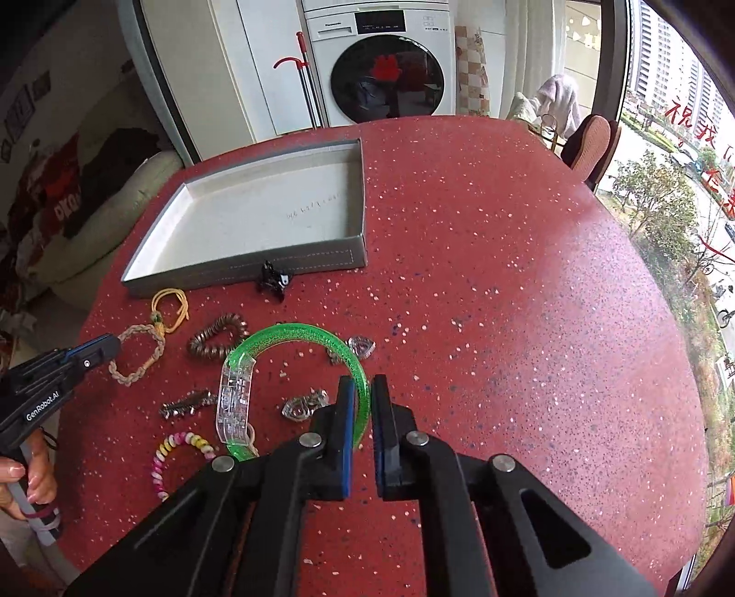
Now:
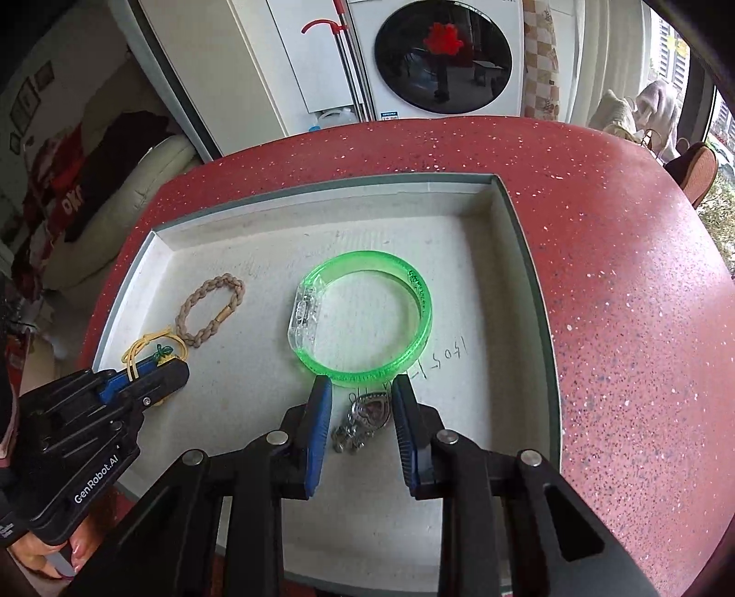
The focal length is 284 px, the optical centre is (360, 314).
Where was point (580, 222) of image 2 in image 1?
[418, 159]
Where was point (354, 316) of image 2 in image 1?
[292, 198]
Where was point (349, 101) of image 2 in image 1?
[309, 125]
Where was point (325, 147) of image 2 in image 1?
[285, 146]
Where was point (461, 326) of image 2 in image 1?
[337, 194]
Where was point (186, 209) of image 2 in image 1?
hidden
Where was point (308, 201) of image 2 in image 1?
[275, 162]
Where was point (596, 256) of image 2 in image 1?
[421, 169]
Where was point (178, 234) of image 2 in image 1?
[201, 186]
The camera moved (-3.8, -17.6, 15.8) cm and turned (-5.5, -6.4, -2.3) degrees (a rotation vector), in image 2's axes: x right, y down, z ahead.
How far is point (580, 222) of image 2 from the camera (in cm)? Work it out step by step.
In image 1: (418, 159)
Lens distortion: too large to triangulate
Depth ≈ 15.6 cm
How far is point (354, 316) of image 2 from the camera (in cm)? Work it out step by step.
In image 1: (292, 198)
Lens distortion: too large to triangulate
Depth ≈ 15.3 cm
